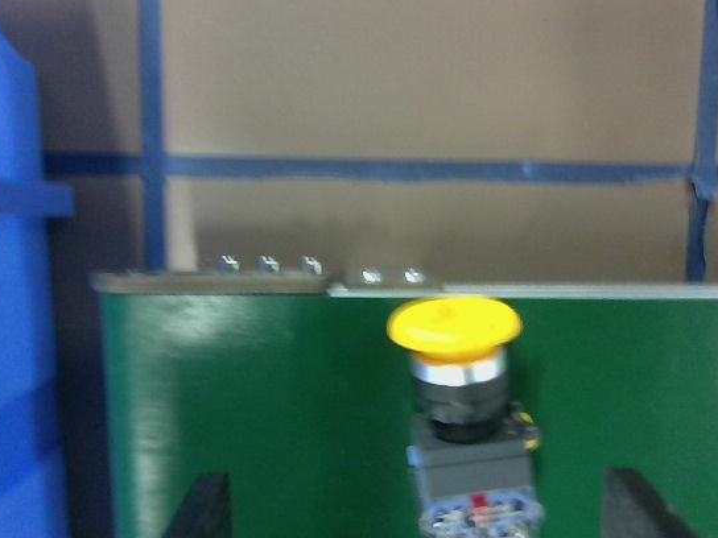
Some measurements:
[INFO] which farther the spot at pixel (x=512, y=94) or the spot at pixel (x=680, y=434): The spot at pixel (x=512, y=94)
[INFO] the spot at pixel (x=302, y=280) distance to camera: 206 millimeters
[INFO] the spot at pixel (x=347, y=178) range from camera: 274 millimeters
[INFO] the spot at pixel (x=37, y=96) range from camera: 270 millimeters
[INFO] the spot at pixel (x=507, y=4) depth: 266 millimeters
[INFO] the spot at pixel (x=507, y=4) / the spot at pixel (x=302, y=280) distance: 158 millimeters
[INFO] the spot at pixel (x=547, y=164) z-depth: 273 millimeters
